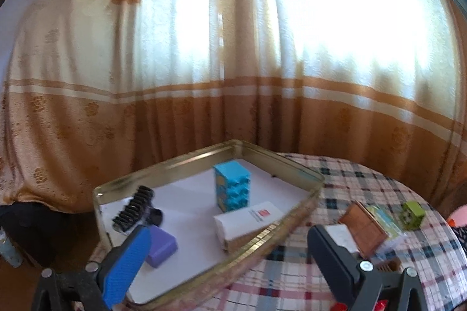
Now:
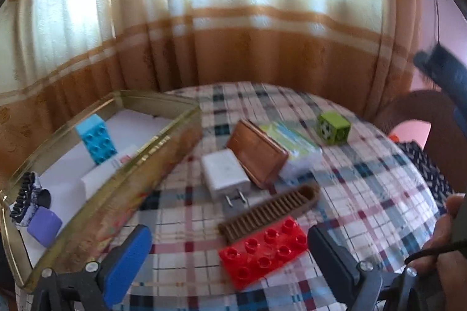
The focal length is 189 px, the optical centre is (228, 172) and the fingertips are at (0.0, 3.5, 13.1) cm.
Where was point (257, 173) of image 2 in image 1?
[362, 247]
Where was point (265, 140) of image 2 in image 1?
[374, 222]
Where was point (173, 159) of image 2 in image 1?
[298, 222]
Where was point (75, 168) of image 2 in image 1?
[191, 199]
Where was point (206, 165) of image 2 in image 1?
[330, 235]
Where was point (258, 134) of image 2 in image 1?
[368, 216]
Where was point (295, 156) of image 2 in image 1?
[390, 237]
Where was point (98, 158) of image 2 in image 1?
[233, 203]
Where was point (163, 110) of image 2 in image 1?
[282, 172]
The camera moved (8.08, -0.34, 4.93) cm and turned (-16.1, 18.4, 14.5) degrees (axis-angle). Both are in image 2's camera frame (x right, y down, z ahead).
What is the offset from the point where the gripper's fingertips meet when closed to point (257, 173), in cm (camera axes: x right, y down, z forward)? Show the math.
In image 1: (362, 247)
Lens distortion: too large to triangulate
Depth by eye: about 18.1 cm
Right of the camera = (x - centre x) * depth / focal length = (257 - 228) * 18.1 / 189 = 2.8 cm
Down from the camera = (y - centre y) * depth / focal length = (173 - 172) * 18.1 / 189 = 0.1 cm
From the fingertips = (right, down, depth) - fingertips = (2.8, 0.1, 18.1) - (0.0, 3.5, 13.1) = (2.8, -3.4, 5.0) cm
Would the fingertips close on that exact spot? no
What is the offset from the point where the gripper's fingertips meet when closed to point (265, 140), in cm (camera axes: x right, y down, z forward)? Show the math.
In image 1: (374, 222)
Lens distortion: too large to triangulate
Depth by eye: about 17.7 cm
Right of the camera = (x - centre x) * depth / focal length = (265 - 228) * 17.7 / 189 = 3.5 cm
Down from the camera = (y - centre y) * depth / focal length = (140 - 172) * 17.7 / 189 = -3.0 cm
From the fingertips = (right, down, depth) - fingertips = (3.5, -3.0, 17.7) - (0.0, 3.5, 13.1) = (3.5, -6.5, 4.6) cm
Would the fingertips close on that exact spot? no
